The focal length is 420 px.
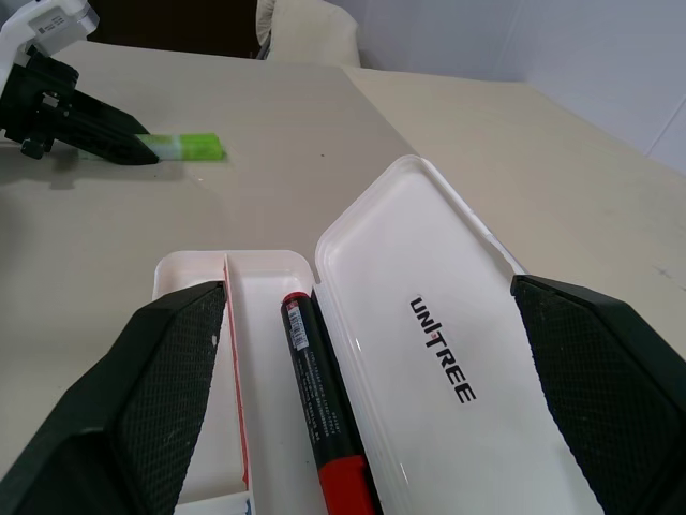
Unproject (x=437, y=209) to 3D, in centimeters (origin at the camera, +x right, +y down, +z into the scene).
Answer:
(4.3, -2.0, 18.1)

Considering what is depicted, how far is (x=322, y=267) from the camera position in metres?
0.23

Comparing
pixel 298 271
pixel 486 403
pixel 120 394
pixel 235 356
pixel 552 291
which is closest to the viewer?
pixel 120 394

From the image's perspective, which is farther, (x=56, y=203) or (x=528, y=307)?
(x=56, y=203)

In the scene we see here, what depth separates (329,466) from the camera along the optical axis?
156mm

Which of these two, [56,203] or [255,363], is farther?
[56,203]

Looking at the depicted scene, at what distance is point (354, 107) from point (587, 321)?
0.47 metres

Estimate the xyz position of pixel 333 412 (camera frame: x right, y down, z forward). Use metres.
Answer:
(-0.001, 0.062, 0.169)

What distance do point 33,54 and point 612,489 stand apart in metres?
0.34

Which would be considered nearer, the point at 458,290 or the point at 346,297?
the point at 458,290

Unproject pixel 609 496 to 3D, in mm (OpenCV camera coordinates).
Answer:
(44, 38, 67)

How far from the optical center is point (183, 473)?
0.07 meters

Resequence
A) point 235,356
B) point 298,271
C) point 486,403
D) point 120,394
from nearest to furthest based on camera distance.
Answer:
point 120,394, point 486,403, point 235,356, point 298,271

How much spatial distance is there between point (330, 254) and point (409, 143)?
0.854 ft

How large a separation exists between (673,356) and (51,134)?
336mm

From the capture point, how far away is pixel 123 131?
0.30 metres

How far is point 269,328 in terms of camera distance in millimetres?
214

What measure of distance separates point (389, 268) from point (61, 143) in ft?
0.91

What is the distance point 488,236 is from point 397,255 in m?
0.05

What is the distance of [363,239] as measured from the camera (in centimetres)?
21.2

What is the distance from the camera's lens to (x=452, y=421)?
5.53 inches

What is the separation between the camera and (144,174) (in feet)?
0.99

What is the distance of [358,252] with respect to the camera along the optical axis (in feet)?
0.70
